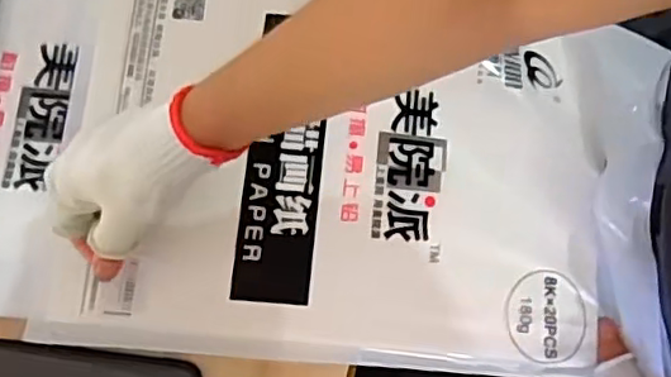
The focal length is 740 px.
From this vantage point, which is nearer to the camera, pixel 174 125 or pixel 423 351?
pixel 174 125

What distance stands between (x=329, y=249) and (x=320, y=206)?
0.030 m

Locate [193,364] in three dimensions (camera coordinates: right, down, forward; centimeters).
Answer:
(-9.5, 11.9, 51.2)

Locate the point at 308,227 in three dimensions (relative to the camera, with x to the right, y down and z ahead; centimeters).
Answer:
(-1.8, 2.6, 50.6)

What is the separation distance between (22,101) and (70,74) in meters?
0.039

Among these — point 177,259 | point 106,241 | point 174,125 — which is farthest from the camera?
point 177,259

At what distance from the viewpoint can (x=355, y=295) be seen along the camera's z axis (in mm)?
495

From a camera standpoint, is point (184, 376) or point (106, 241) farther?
point (184, 376)

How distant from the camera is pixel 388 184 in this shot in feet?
1.672

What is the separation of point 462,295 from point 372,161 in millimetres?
111

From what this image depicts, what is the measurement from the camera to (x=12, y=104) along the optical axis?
555 millimetres

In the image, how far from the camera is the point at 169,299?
505 millimetres

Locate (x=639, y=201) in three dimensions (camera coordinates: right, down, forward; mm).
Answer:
(208, 9, 490)

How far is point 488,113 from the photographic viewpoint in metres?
0.526

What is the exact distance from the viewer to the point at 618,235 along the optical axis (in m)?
0.493

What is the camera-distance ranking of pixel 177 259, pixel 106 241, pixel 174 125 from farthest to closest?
1. pixel 177 259
2. pixel 106 241
3. pixel 174 125

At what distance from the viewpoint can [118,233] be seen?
0.459 meters

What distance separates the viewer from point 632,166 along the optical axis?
49.3 cm

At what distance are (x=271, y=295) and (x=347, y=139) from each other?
118 millimetres

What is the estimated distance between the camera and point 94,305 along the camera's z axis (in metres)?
0.511

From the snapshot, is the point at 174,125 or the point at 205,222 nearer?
the point at 174,125

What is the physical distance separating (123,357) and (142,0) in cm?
25.5

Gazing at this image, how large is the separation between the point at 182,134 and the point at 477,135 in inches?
8.37
